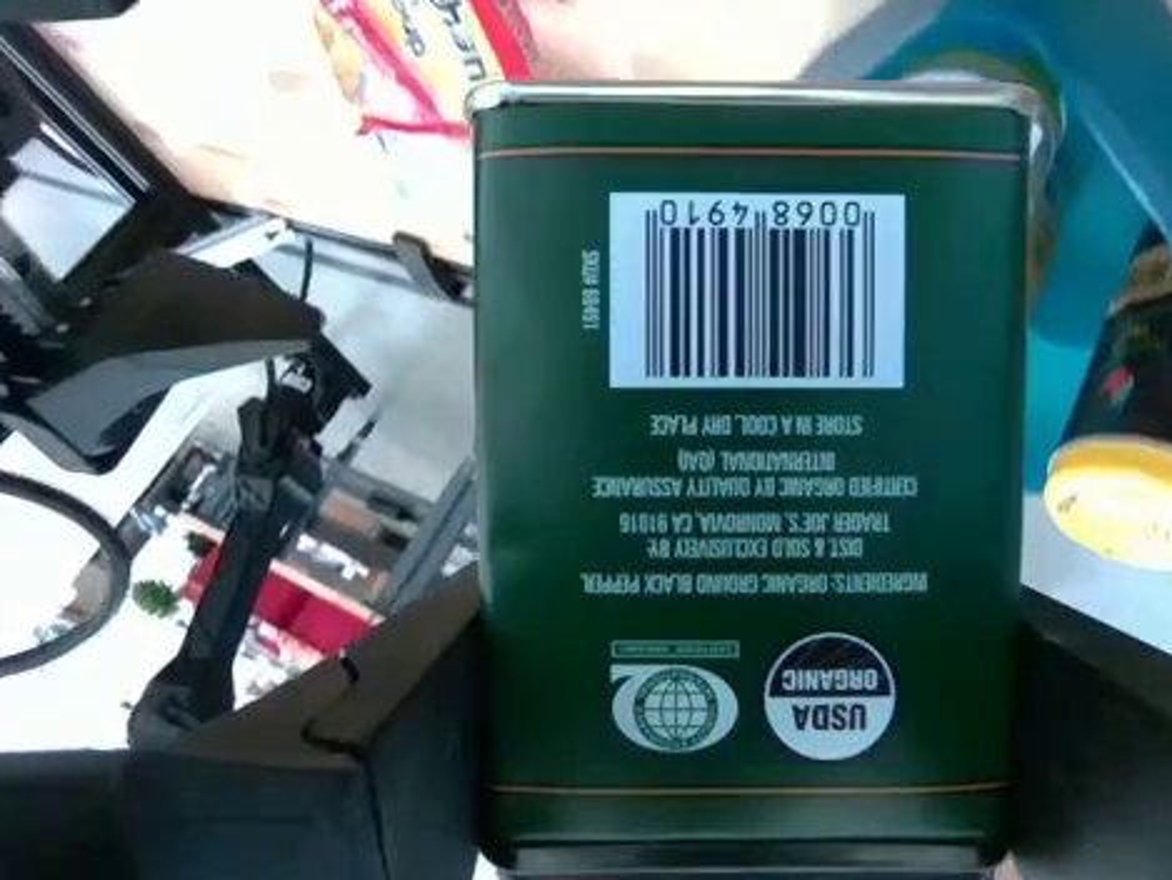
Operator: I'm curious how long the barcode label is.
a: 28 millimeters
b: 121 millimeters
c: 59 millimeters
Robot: a
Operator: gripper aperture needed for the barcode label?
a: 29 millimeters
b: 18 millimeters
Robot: b
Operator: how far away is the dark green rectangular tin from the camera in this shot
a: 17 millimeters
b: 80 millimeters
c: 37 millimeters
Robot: b
